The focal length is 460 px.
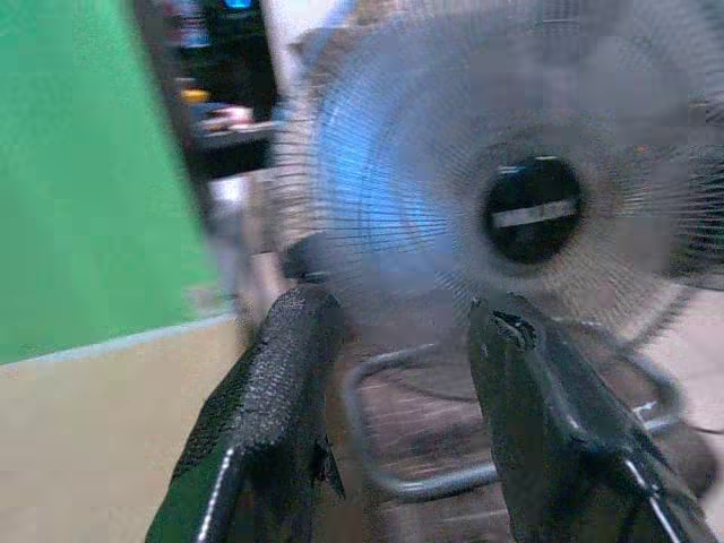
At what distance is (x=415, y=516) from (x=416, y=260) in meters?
0.335

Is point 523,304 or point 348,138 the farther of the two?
point 348,138

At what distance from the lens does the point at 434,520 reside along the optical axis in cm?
50.2

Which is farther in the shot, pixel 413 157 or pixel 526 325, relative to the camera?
pixel 413 157

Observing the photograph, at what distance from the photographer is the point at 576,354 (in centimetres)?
7.1

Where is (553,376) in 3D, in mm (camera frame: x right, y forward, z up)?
(27, 66, -15)

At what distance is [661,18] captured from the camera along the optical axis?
0.285 meters

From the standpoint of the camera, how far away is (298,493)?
0.218 ft

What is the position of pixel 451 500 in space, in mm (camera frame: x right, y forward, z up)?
(94, 513, -252)

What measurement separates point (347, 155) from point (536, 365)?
0.264 meters

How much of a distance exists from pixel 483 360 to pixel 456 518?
48.4 centimetres

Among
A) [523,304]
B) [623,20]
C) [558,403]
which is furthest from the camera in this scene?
[623,20]

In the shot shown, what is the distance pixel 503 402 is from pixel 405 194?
0.250 metres

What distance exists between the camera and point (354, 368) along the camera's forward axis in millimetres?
709

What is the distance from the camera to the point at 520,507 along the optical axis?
0.241 ft

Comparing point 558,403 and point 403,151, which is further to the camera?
point 403,151

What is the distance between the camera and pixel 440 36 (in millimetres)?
291

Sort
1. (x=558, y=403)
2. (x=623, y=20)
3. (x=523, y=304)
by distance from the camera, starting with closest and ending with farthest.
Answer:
1. (x=558, y=403)
2. (x=523, y=304)
3. (x=623, y=20)

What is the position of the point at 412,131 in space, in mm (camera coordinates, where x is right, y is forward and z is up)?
(30, 307, 93)

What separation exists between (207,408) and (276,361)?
11mm

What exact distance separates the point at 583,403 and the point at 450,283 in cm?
26.9

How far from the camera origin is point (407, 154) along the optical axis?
31.2cm

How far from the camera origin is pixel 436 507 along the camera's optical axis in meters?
0.512
